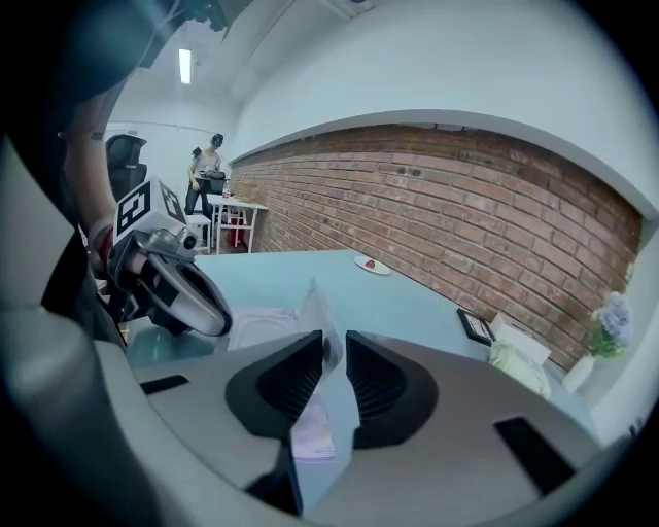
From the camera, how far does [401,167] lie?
0.63 metres

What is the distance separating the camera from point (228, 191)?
151.1 cm

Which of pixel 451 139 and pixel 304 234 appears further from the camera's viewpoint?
pixel 304 234

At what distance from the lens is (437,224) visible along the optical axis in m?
0.55

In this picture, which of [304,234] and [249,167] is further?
[249,167]

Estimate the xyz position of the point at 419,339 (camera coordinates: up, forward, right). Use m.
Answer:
(-0.172, 0.290, 0.190)

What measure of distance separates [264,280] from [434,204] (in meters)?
0.67

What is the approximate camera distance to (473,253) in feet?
1.52

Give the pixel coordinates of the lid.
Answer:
[317,308]

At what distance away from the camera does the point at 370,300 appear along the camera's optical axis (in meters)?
0.40

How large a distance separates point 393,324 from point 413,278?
0.38 metres

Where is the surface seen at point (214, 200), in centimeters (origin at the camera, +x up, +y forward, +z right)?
(63.0, 136.9, -124.2)

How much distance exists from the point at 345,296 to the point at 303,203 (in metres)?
0.96

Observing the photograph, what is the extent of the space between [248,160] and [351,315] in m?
2.97

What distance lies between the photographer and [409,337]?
0.29m

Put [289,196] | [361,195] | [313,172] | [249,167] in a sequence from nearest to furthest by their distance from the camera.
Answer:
1. [361,195]
2. [313,172]
3. [289,196]
4. [249,167]

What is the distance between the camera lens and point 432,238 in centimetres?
56.7

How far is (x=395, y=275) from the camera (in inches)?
24.60
